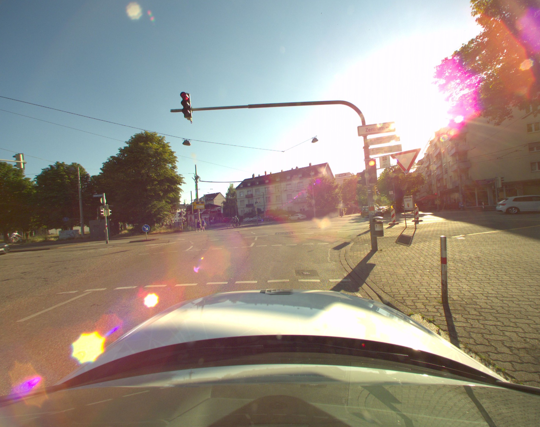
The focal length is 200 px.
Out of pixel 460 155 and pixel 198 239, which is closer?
pixel 198 239

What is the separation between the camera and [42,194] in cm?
3505

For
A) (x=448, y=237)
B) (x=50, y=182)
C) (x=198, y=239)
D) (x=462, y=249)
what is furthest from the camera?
(x=50, y=182)

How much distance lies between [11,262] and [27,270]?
4.51 meters

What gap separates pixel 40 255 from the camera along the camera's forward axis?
13231 mm

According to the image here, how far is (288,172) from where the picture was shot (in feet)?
249

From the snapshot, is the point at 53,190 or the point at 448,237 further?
the point at 53,190

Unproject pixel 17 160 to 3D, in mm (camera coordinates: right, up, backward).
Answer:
(-14880, 2938, -11717)

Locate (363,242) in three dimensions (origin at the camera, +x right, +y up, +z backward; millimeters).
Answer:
(3868, -1269, -8717)

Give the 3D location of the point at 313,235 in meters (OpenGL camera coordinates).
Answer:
(2.32, -1.37, -11.94)

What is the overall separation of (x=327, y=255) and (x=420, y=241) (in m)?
3.80

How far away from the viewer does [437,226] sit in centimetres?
1091

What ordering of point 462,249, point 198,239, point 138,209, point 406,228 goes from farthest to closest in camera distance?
point 138,209, point 198,239, point 406,228, point 462,249

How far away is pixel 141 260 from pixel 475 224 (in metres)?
16.1

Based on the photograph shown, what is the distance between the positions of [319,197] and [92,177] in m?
51.8

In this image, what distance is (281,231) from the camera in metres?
15.1

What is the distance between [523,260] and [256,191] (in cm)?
7496

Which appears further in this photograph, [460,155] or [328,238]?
[460,155]

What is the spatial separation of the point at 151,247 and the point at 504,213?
27295 mm

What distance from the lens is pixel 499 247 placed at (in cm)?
564

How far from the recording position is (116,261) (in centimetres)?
840

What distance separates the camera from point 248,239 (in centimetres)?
1206

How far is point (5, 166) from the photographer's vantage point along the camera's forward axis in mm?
33792
